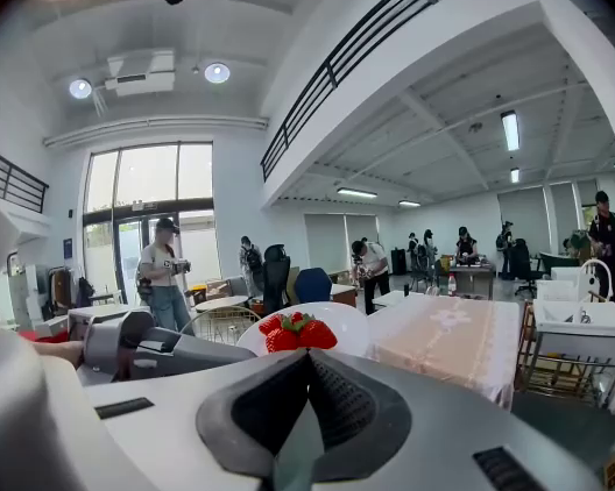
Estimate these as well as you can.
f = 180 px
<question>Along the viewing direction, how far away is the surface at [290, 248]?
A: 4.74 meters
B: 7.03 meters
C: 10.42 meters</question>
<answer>A: 4.74 meters</answer>
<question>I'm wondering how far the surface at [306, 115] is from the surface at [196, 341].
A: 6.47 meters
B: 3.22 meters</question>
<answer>B: 3.22 meters</answer>
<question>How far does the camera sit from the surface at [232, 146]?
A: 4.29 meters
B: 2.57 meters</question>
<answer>A: 4.29 meters</answer>
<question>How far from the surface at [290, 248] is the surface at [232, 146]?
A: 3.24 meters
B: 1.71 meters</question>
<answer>A: 3.24 meters</answer>
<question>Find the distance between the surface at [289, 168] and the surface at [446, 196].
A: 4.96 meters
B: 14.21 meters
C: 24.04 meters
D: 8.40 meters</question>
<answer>A: 4.96 meters</answer>
